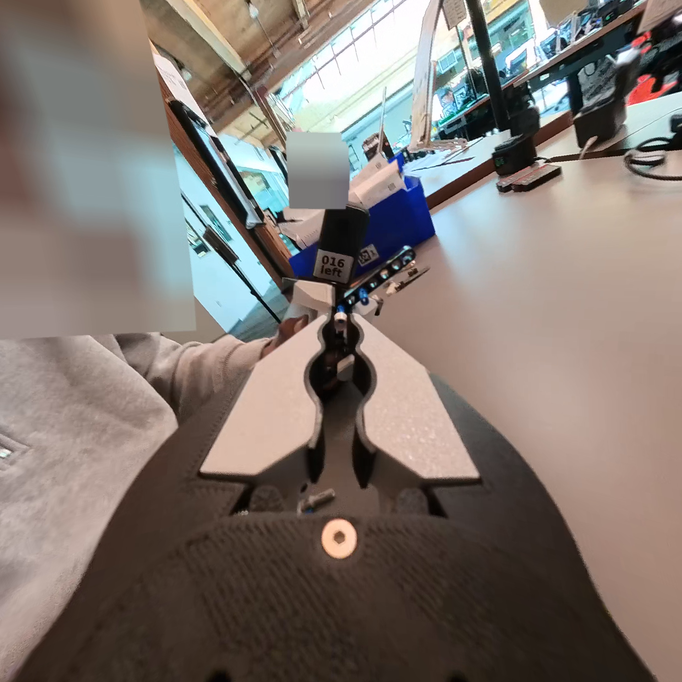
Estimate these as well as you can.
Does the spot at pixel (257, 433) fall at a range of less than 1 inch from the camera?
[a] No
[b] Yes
a
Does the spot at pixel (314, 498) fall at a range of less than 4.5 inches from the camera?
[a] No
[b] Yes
a
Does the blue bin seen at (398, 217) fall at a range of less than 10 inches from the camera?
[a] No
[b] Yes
a
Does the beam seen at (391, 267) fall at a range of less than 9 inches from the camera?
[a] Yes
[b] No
a
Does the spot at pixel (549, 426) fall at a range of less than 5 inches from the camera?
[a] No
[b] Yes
a
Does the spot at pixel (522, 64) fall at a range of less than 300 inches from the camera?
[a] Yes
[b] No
a
